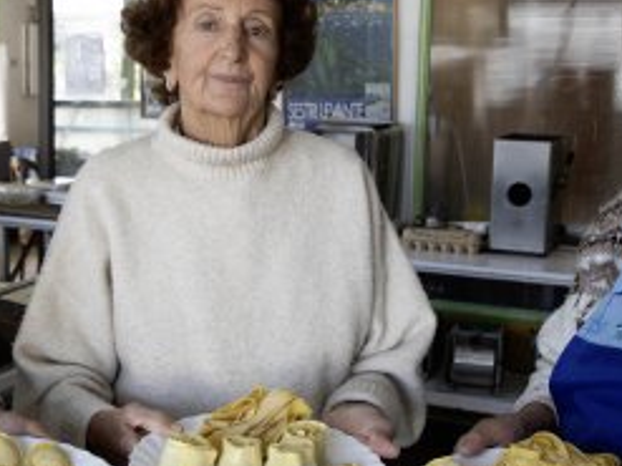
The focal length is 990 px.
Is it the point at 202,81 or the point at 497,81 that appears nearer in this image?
the point at 202,81

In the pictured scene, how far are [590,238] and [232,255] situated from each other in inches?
21.9

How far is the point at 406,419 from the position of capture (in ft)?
5.36

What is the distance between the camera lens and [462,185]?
4537 millimetres

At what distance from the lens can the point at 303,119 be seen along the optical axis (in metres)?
4.63

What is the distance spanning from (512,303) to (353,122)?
1.04m

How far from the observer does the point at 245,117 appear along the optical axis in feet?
5.12

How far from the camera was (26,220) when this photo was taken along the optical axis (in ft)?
14.2

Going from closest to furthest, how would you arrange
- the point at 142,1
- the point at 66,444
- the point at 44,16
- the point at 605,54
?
the point at 66,444, the point at 142,1, the point at 605,54, the point at 44,16

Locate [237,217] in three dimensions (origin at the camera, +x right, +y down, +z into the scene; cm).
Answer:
(-11, -2, 153)

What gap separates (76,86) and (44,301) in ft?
13.6

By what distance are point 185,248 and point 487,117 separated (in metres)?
3.14

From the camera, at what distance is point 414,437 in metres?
1.64

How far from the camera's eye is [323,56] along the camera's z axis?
459 cm

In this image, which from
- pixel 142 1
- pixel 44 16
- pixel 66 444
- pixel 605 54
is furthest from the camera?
pixel 44 16

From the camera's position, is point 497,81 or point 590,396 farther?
point 497,81

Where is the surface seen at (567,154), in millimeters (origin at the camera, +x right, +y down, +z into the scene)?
(1035, -317, 4190)

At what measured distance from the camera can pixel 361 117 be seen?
4.59m

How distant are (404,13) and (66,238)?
319cm

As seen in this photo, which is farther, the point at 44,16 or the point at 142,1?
the point at 44,16

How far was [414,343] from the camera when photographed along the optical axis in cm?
163

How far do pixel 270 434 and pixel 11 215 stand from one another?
3.38m

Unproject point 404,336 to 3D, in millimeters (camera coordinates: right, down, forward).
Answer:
(149, 168, 1640)
